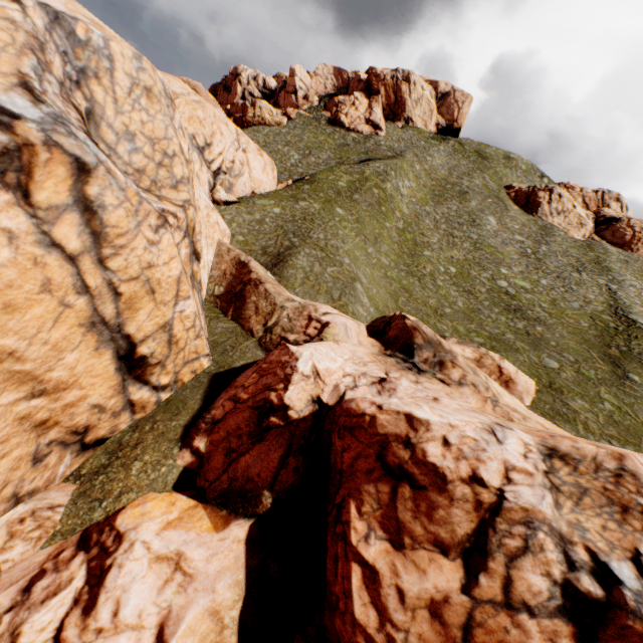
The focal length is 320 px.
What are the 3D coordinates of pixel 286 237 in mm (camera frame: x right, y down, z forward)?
(-3064, -7416, 28422)

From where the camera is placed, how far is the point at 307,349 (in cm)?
1602

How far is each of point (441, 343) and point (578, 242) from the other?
1799 inches

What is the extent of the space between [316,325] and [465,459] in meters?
11.6

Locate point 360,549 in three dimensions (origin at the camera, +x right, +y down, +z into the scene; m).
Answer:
(1.14, 6.71, 9.48)

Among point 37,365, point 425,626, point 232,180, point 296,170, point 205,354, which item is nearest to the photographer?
point 425,626

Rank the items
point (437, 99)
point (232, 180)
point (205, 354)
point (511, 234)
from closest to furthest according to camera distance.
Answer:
1. point (205, 354)
2. point (232, 180)
3. point (511, 234)
4. point (437, 99)

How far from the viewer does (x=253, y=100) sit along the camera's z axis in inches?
2751

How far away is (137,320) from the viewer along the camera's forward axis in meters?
12.6

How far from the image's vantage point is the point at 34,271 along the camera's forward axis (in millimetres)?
8820

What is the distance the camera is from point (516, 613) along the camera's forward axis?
821cm

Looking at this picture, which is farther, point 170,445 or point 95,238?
point 170,445

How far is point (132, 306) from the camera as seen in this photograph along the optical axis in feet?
39.7

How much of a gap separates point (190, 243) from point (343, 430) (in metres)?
11.2

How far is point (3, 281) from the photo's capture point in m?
8.20

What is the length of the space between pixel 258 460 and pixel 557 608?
959cm

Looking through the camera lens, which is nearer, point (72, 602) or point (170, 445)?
point (72, 602)

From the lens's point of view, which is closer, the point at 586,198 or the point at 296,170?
the point at 296,170

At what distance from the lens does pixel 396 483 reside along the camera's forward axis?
1025 cm

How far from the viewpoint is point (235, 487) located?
12.1 m

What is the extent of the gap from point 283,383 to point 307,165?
167 feet

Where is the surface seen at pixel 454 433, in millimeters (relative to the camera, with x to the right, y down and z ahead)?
(4280, 3601, 10336)

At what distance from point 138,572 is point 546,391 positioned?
2561 centimetres
